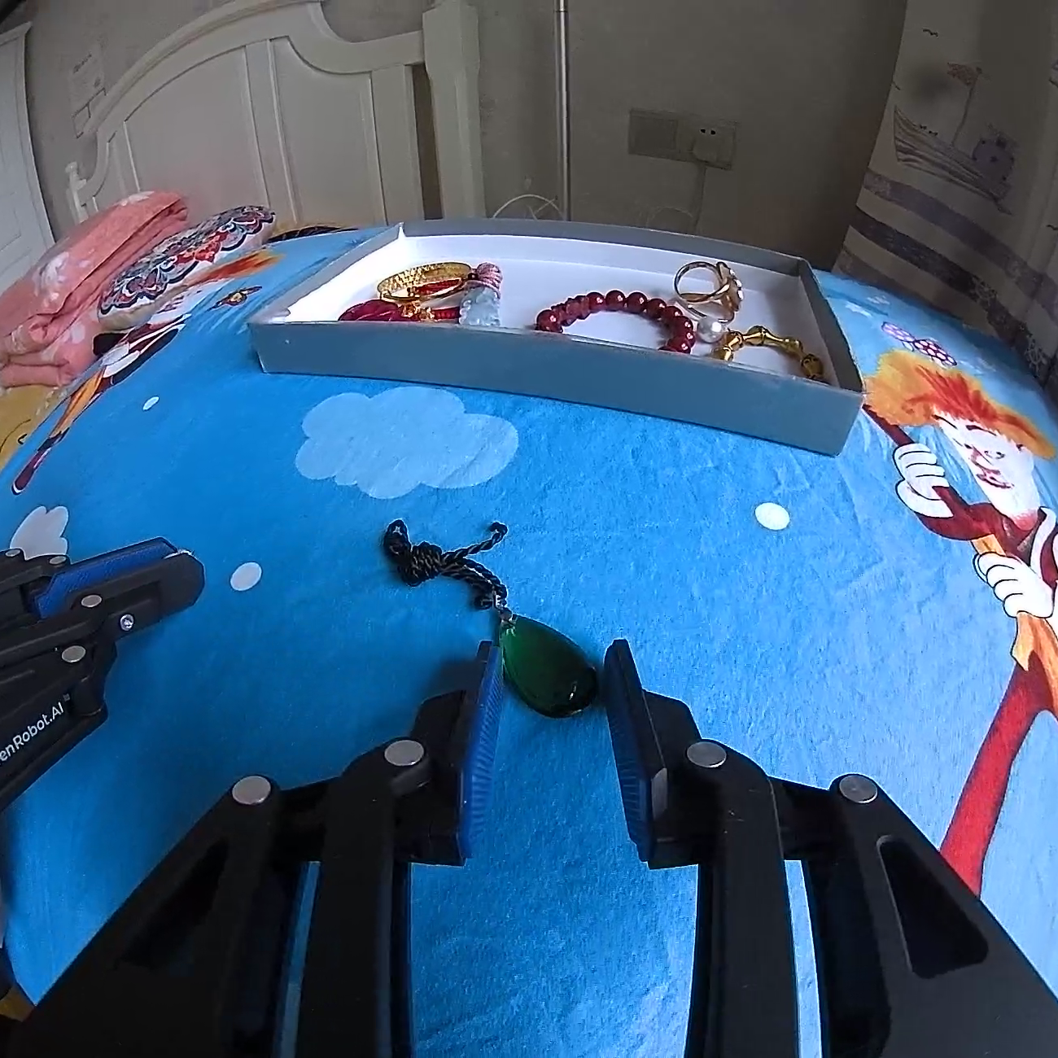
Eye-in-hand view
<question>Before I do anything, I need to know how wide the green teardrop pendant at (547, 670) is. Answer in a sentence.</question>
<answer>The width of the green teardrop pendant at (547, 670) is 0.8 inches.</answer>
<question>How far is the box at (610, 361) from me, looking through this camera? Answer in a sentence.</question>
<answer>Seen from the camera, the box at (610, 361) lies at a depth of 7.1 inches.</answer>
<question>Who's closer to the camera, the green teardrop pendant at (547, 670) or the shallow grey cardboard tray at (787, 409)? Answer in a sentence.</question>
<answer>Between the green teardrop pendant at (547, 670) and the shallow grey cardboard tray at (787, 409), the lens is nearest to the green teardrop pendant.</answer>
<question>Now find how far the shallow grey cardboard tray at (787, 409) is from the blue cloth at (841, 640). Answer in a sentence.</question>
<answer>The actual distance between the blue cloth at (841, 640) and the shallow grey cardboard tray at (787, 409) is close to 3.6 inches.</answer>
